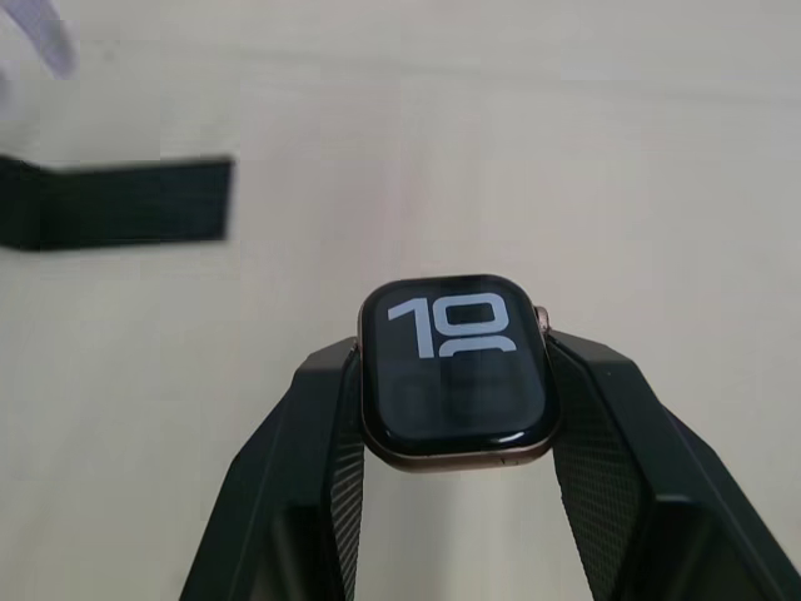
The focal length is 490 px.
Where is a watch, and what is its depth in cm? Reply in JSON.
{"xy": [459, 395], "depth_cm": 8.5}
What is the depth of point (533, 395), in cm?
8.5
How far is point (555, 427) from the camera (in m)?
0.08
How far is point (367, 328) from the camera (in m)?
0.10
